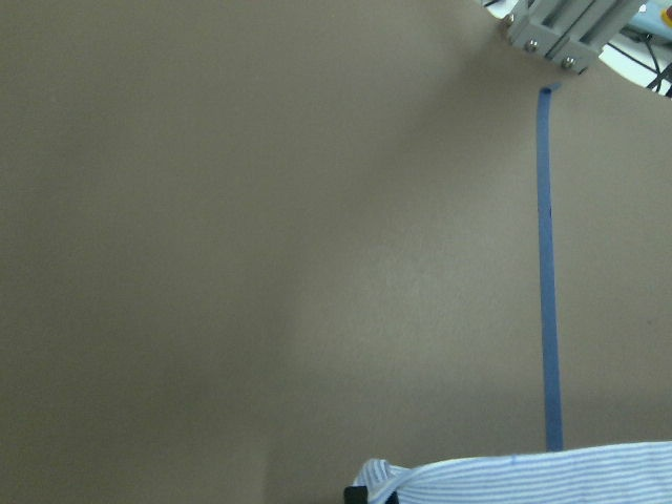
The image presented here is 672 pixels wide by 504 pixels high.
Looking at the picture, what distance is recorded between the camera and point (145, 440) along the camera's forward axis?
7.50 inches

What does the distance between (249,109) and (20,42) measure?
0.12 meters

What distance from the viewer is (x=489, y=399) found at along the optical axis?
9.52 inches

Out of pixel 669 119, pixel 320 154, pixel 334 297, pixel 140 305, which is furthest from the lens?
pixel 669 119

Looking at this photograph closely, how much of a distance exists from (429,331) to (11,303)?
187 millimetres

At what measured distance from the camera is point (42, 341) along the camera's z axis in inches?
7.62

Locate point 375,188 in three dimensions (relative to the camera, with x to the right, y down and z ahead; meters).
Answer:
(0.022, -0.037, 0.275)

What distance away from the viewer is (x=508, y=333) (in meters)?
0.26

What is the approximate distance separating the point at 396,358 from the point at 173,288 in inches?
4.28

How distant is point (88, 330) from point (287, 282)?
87mm

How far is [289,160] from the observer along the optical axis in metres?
0.27

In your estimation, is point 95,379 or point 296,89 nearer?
point 95,379

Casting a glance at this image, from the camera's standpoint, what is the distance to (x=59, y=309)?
0.657ft

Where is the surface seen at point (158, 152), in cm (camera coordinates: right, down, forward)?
(-8.9, -5.1, 24.3)

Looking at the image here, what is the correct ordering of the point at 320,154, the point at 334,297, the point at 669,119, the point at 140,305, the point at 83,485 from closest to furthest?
the point at 83,485
the point at 140,305
the point at 334,297
the point at 320,154
the point at 669,119

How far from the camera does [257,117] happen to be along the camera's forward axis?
0.888ft

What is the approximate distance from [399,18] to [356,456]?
28.7 cm

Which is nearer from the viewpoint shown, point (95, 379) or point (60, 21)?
point (95, 379)

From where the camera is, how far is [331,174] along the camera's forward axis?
26.9cm

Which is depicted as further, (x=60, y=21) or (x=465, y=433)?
(x=60, y=21)

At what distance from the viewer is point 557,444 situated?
0.795 feet

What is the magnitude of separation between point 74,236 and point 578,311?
10.51 inches

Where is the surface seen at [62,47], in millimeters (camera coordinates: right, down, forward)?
(-142, -107, 252)
